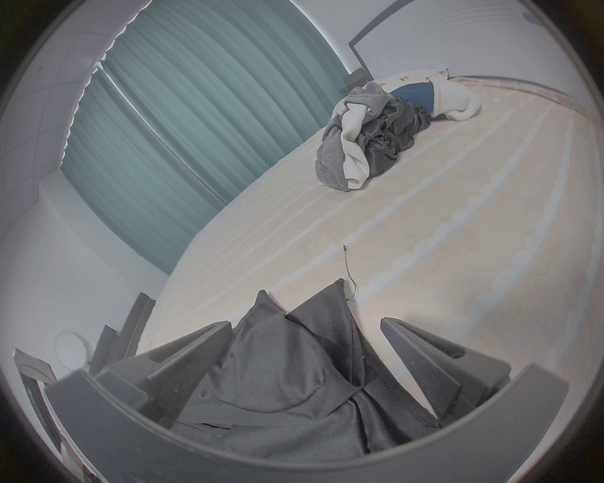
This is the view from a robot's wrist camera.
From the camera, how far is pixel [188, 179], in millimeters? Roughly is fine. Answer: approximately 1410 millimeters
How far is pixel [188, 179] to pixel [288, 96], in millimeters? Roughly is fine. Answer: approximately 1252 millimeters
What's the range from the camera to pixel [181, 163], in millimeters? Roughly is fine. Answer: approximately 1310 millimeters
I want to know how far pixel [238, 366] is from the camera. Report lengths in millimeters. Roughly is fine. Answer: approximately 174 millimeters
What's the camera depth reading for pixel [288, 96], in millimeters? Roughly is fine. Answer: approximately 1131 millimeters
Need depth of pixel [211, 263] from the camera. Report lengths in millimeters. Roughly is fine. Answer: approximately 522 millimeters
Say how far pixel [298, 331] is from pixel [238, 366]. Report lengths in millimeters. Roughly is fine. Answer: approximately 108 millimeters
